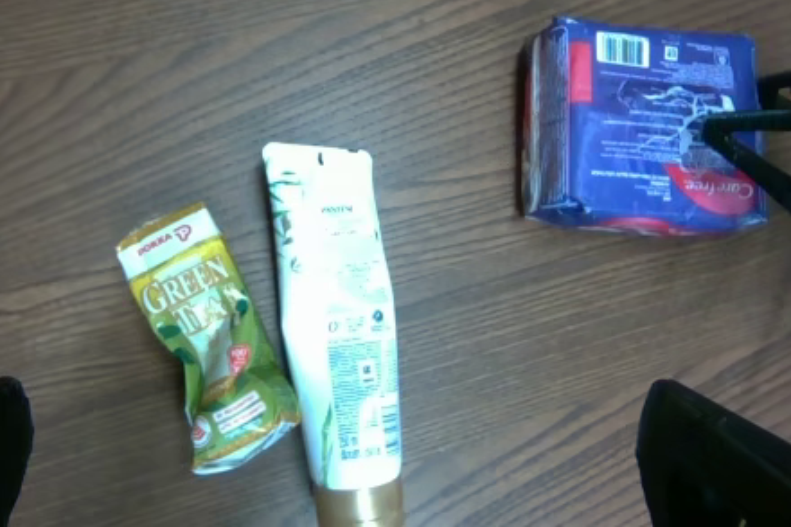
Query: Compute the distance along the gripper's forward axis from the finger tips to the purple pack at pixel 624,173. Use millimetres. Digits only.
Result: 231
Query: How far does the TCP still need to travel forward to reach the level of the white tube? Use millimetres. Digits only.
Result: 190
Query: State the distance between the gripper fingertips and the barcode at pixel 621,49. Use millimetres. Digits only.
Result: 324
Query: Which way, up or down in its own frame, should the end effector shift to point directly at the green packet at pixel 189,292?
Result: down
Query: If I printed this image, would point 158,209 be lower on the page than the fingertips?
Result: no
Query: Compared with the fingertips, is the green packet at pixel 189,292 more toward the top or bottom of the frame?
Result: top
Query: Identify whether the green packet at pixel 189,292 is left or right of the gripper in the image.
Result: left
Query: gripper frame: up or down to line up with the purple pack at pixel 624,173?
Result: down
